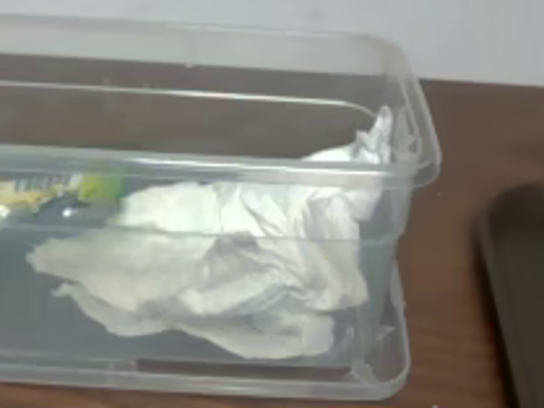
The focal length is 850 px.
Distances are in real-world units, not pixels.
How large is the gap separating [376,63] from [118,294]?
0.530ft

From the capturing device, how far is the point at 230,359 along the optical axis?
1.119ft

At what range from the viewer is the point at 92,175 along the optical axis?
0.298 m

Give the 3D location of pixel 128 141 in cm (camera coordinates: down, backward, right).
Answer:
(-3.1, -41.6, -7.1)

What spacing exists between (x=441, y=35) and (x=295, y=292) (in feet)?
1.118

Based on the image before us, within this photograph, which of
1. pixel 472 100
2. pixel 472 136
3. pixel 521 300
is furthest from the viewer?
pixel 472 100

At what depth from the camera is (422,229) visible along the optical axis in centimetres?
45.0

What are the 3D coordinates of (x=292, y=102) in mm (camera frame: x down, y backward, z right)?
(-48, -406, 10)

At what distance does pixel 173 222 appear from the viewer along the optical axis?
310mm

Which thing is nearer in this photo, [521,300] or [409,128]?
[409,128]

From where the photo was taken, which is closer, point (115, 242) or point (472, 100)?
point (115, 242)

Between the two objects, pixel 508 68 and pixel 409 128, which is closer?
pixel 409 128

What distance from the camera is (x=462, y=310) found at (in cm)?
39.4

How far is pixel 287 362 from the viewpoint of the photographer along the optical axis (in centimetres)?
34.2

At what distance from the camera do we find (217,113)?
41.0 cm

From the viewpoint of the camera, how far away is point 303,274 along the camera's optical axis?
0.325m

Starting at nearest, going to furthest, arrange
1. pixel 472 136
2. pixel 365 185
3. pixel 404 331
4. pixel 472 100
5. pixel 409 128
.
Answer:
pixel 365 185 → pixel 409 128 → pixel 404 331 → pixel 472 136 → pixel 472 100

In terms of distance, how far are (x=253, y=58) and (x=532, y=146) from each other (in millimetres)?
225

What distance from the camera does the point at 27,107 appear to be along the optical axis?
0.410 meters

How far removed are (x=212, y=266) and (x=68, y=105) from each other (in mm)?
137

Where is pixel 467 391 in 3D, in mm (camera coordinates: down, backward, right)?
(77, -349, 80)

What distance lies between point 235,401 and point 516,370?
0.117m

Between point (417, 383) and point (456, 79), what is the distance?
0.330 metres
